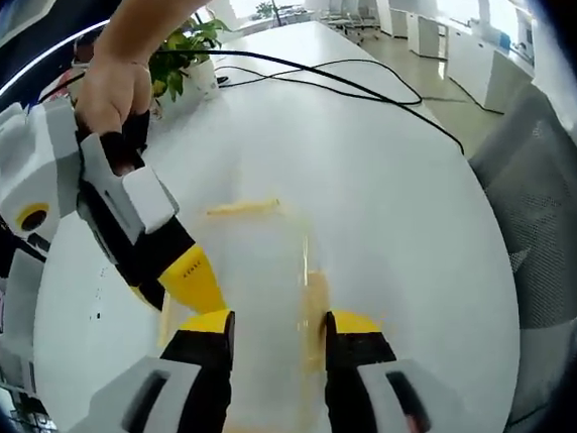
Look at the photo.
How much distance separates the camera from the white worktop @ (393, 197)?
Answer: 0.221 meters
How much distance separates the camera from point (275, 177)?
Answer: 0.277 meters
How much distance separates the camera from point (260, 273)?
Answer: 0.211 meters
